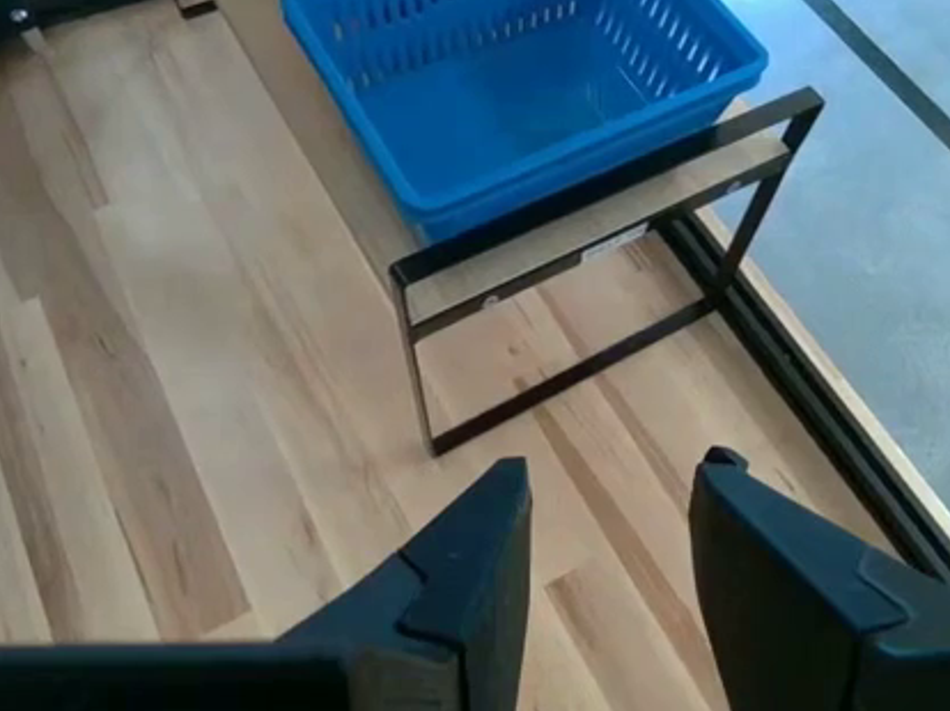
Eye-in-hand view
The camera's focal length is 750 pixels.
sideways move to the blue basket located at (x=522, y=60) (cm): 2.4 to the left
viewer distance to the blue basket located at (x=522, y=60) (cm): 34.6
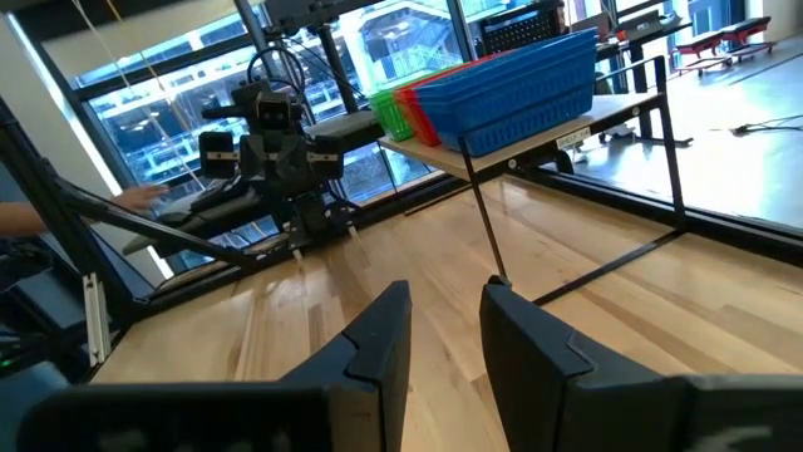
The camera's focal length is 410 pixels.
sideways move to the blue basket located at (x=506, y=99) (cm): 6.9 to the right
viewer distance to the blue basket located at (x=506, y=99) (cm): 34.9
